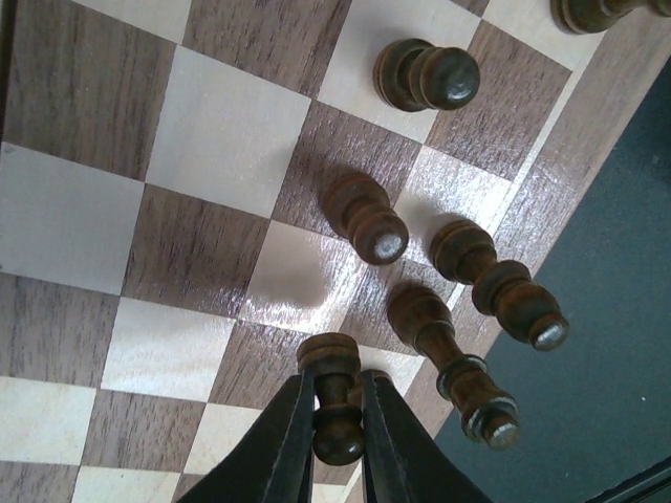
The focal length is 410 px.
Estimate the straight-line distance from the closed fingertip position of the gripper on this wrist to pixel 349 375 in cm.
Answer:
0.6

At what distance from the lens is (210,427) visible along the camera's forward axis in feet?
0.418

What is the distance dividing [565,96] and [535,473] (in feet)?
0.654

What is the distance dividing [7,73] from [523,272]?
0.376ft

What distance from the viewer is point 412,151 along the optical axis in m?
0.104

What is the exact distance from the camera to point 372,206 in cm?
8.7

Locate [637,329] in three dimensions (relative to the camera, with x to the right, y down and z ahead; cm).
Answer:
(13.8, 3.4, 18.6)

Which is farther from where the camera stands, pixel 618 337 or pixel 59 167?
pixel 618 337

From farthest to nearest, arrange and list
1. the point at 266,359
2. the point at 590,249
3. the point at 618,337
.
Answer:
the point at 618,337, the point at 590,249, the point at 266,359

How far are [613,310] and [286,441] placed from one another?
6.83 inches

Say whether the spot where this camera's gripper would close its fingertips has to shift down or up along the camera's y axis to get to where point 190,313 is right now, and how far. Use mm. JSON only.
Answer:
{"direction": "up", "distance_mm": 17}

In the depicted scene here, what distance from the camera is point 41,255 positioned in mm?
95

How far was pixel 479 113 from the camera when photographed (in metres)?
0.103

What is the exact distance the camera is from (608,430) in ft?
0.705

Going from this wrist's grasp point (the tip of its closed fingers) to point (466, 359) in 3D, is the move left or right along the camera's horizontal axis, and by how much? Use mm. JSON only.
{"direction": "right", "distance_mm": 29}

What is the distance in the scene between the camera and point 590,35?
0.330ft

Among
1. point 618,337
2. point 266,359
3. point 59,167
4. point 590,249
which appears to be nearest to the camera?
point 59,167

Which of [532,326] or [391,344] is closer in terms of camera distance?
[532,326]

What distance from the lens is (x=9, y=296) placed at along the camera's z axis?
0.097m

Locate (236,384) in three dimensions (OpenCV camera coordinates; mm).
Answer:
(-30, 39, 122)

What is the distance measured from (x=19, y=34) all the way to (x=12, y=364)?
79 mm

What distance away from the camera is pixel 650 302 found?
181mm

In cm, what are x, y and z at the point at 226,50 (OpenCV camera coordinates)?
(-2.3, -4.3, 8.6)

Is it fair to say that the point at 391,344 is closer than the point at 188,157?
No

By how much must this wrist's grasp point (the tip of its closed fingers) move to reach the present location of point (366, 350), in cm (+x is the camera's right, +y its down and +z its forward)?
(0.9, -0.3, 3.2)

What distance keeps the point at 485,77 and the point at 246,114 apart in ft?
0.191
